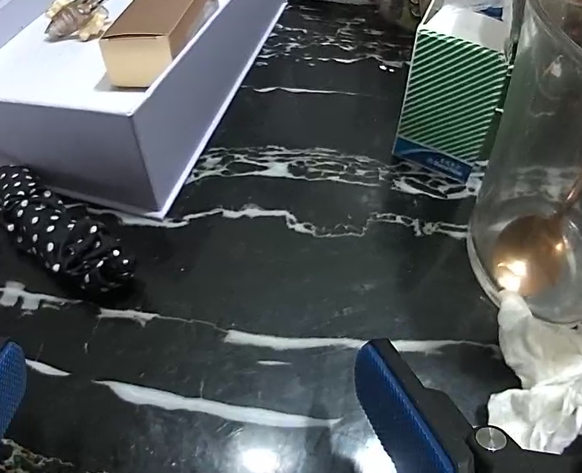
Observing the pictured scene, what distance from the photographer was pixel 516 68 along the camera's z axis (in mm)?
130

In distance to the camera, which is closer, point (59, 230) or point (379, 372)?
point (379, 372)

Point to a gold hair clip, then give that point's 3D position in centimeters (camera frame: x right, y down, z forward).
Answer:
[74, 11], at (-15.1, -16.5, 27.6)

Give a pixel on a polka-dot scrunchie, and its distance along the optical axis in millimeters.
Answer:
(63, 238), 159 millimeters

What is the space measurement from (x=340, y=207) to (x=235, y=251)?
51 millimetres

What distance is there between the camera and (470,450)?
0.08 metres

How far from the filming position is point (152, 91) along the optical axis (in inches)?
6.43

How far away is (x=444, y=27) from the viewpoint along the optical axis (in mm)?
168

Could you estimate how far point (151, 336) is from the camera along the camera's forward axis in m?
0.17

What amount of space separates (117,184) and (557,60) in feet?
0.57

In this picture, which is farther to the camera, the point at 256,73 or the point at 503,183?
the point at 256,73

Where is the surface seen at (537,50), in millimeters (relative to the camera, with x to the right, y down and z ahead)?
(73, -50, 110)

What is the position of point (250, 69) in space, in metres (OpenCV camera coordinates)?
(-0.022, -0.103, 0.269)

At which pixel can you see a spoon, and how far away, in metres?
(534, 255), 0.145 metres

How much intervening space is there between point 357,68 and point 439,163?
3.69 inches

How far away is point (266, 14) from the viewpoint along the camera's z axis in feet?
0.92

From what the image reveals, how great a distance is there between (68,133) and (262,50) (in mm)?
158

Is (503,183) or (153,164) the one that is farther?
(153,164)

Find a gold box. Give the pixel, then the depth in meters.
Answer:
[160,30], 0.224 meters

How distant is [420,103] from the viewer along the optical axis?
19.4 centimetres

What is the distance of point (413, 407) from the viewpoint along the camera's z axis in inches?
3.56
